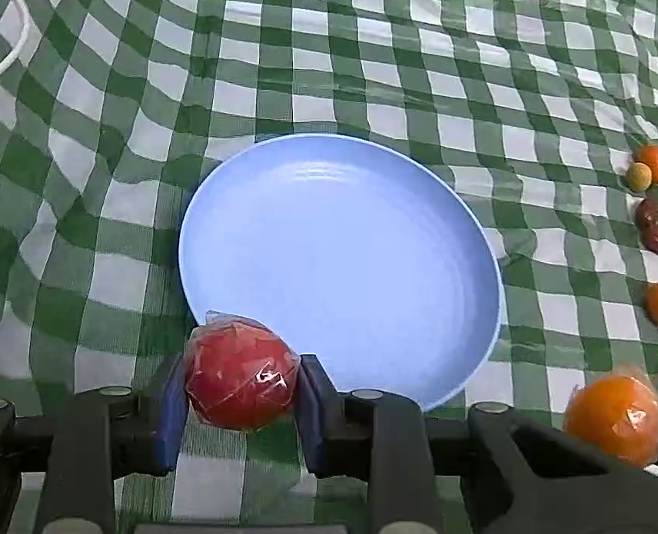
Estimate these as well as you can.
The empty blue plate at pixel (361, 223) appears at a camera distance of 0.374 metres.
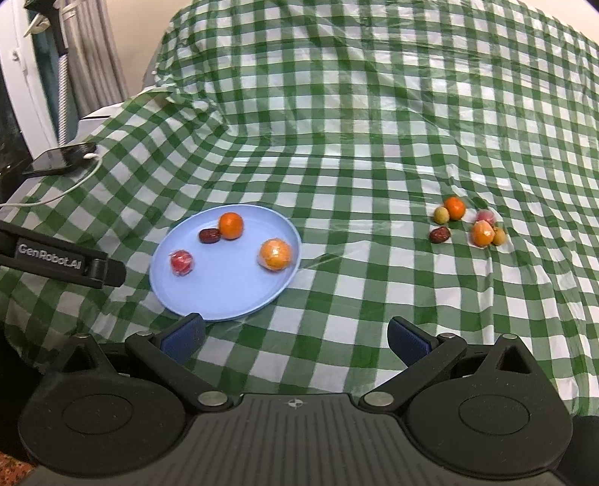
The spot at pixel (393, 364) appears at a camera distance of 0.242 metres.
